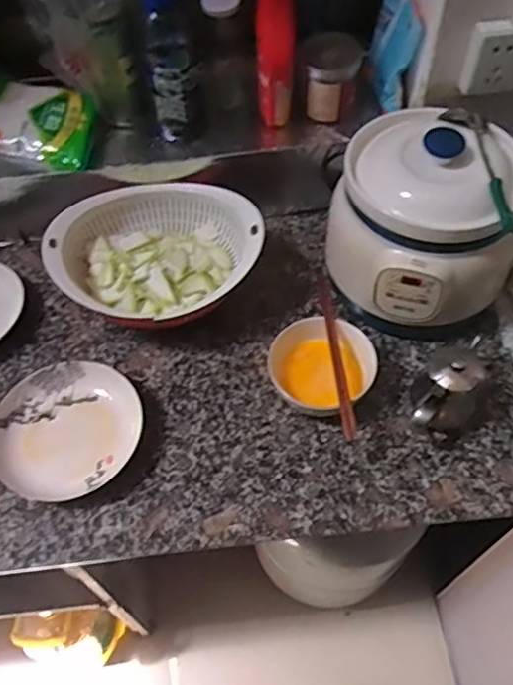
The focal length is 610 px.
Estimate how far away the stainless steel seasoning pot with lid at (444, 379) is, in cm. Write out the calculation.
Edge pixels: (480, 335), (444, 434)
Actual span ≈ 12.3 cm
Span in pixels = √((480 - 444)² + (434 - 335)²) = 105 px
Distance = focal length · actual span / span in pixels = 610 · 12.3 / 105 = 71.5 cm
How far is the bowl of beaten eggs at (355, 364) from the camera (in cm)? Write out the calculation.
Edge pixels: (266, 365), (378, 365)
Actual span ≈ 14.1 cm
Span in pixels = 378 - 266 = 112 px
Distance = focal length · actual span / span in pixels = 610 · 14.1 / 112 = 76.8 cm
